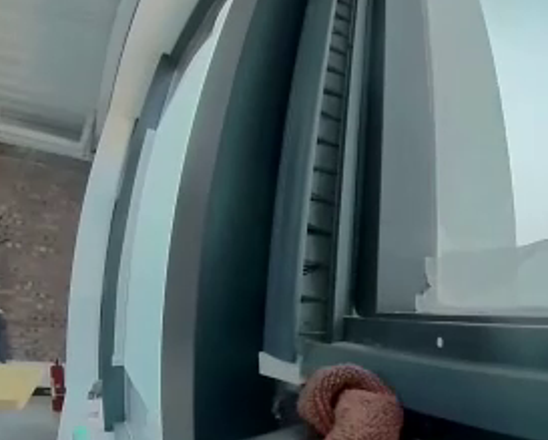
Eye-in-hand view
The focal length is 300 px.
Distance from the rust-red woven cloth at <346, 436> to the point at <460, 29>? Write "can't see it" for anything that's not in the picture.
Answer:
25.6 centimetres.
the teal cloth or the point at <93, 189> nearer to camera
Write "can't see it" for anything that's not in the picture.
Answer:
can't see it
